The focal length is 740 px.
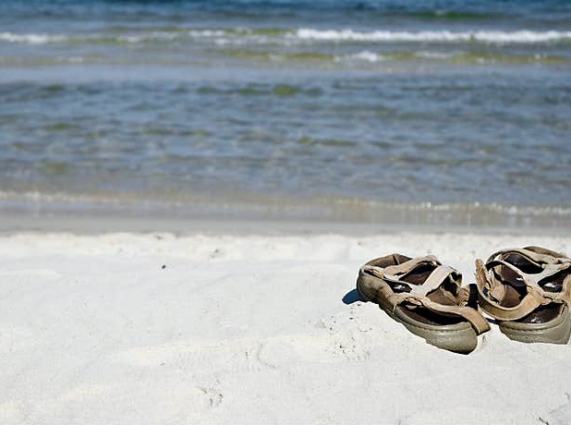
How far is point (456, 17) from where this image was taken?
20431mm

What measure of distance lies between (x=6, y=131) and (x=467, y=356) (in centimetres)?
582

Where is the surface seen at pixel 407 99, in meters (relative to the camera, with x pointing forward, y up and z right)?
(9.15, 1.40, 1.51)

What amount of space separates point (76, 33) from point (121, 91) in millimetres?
7838

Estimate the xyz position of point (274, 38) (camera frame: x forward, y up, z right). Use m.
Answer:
(16.59, 3.92, -0.24)

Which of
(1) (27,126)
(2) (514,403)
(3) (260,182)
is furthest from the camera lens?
(1) (27,126)

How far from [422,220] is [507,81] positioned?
5.97 metres

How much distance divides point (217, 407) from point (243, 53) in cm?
1182

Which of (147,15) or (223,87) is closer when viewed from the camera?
(223,87)

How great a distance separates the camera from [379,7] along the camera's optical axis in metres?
23.6

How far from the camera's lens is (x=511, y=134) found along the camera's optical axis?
7458 millimetres

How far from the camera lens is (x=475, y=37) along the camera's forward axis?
1665cm

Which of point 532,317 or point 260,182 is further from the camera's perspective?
point 260,182

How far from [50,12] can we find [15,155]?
1624cm

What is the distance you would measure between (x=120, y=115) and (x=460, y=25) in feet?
42.6

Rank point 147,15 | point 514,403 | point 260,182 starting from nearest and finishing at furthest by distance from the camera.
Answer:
point 514,403 < point 260,182 < point 147,15

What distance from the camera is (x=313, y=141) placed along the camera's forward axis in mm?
7175

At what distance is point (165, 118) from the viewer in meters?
8.06

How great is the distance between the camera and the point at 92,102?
8.94m

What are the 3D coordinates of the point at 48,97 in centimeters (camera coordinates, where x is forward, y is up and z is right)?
(927, 146, -301)

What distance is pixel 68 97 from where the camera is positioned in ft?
30.3

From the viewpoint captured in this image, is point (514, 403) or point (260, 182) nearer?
point (514, 403)

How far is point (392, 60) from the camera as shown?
1327 cm
